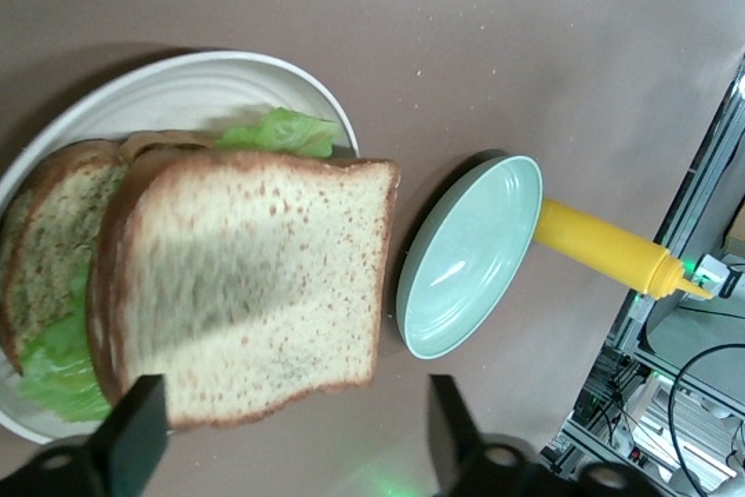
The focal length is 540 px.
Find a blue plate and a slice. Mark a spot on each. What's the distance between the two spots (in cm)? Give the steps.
Blue plate: pixel (472, 240), depth ~ 48.9 cm
Slice: pixel (239, 271), depth ~ 19.7 cm
Difference in the image plane ~ 16.3 cm
Depth difference = 48.9 - 19.7 = 29.2 cm
Total distance = sqrt(difference in the image plane**2 + depth difference**2) = sqrt(16.3**2 + 29.2**2) = 33.4 cm
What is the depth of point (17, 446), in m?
0.25
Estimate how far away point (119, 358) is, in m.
0.18
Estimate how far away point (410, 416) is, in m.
0.58
